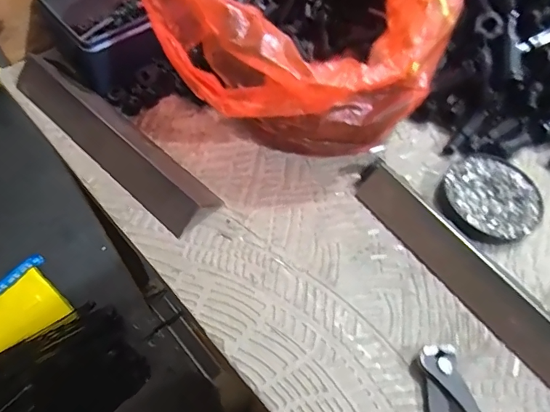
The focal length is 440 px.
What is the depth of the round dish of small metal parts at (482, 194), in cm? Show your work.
Edge pixels: (434, 199), (543, 200)
Physical size ≈ 9.5 cm
Size in the image = √((543 − 434)² + (200 − 199)²) = 109 px
Distance = focal length × physical size / size in the image = 440 × 9.5 / 109 = 38.3 cm
